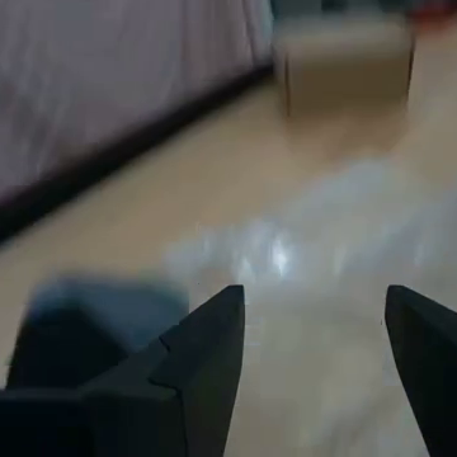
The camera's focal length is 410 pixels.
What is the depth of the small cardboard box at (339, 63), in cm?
33.1
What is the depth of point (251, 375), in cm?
16.4
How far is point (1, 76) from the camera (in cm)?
76.5
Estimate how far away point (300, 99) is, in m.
0.342
